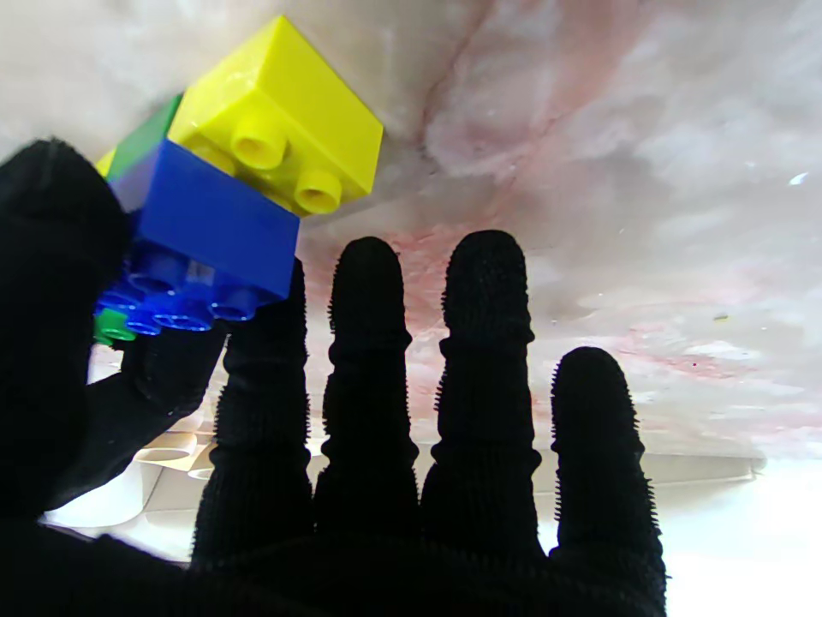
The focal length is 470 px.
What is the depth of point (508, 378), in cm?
10.7
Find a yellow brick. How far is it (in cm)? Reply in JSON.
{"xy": [271, 112], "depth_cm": 8.4}
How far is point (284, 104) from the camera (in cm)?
8.4
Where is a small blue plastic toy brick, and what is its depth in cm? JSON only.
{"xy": [215, 241], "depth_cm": 9.3}
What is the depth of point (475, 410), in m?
0.107
